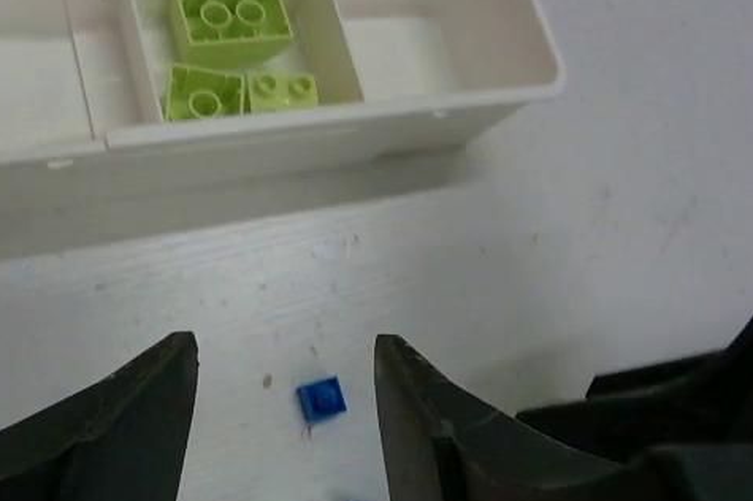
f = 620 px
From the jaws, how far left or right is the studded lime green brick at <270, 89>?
0.014 metres left.
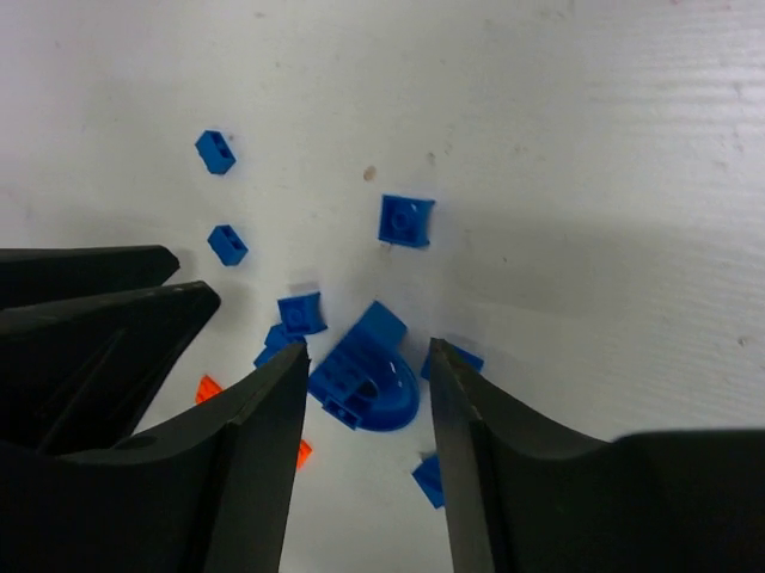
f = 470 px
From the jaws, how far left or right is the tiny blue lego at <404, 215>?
0.012 metres right.
